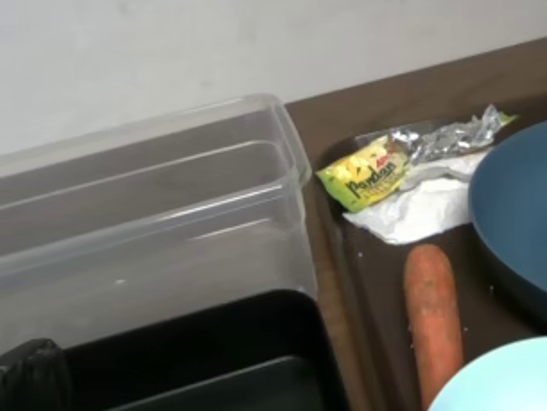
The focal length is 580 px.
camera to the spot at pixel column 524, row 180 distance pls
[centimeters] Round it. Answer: approx. 36 centimeters
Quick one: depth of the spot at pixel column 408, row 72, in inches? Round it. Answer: approx. 25 inches
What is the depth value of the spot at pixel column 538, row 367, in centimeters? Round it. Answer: approx. 24 centimeters
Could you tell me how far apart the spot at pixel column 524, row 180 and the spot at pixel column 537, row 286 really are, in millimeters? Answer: approx. 124 millimeters
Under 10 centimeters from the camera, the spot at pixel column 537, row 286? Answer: no
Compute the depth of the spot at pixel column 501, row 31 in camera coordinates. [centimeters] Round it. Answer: approx. 62 centimeters
